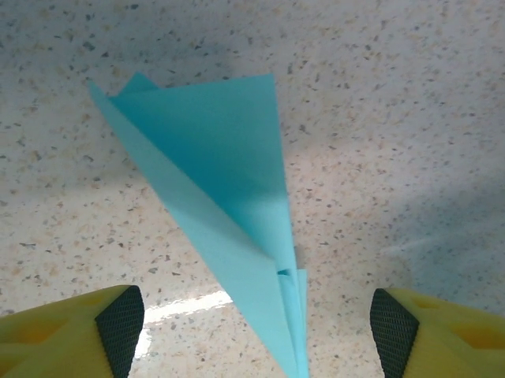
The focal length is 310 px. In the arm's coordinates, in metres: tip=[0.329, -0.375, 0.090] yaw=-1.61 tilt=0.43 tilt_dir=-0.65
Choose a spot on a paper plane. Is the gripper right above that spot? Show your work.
Paper plane: pixel (221, 197)
Spot straight below the gripper: (222, 237)
Offset right in the picture ≈ 0.000 m
Offset up in the picture ≈ 0.022 m
Picture right, in the arm's axes = (cos(yaw), sin(yaw)) = (cos(-1.61), sin(-1.61)) = (-0.039, -0.999)
Picture up, in the arm's axes = (-sin(yaw), cos(yaw)) = (0.999, -0.039)
Move = offset right × picture right + offset up × picture up = 0.000 × (-0.039, -0.999) + 0.022 × (0.999, -0.039) = (0.022, -0.001) m
Target = tip + move = (0.329, -0.375) + (0.022, -0.001) = (0.351, -0.376) m
Distance to move = √(0.022² + (-0.001)²) = 0.022 m
Lined up (within 0.02 m)? 0.022 ≥ 0.02, so no
